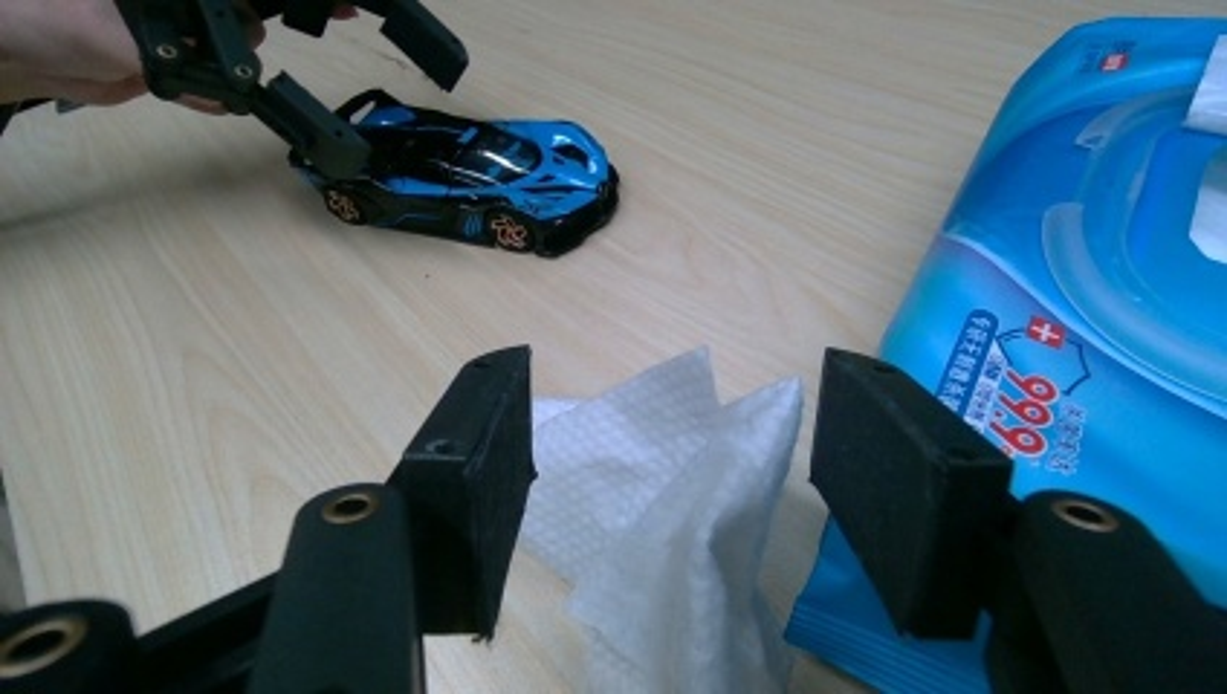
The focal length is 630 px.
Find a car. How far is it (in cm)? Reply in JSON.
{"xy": [504, 183], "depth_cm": 26.6}
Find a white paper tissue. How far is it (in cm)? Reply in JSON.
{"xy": [661, 461], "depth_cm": 17.6}
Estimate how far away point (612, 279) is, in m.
0.252
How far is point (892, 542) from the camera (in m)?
0.078
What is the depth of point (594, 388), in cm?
21.6
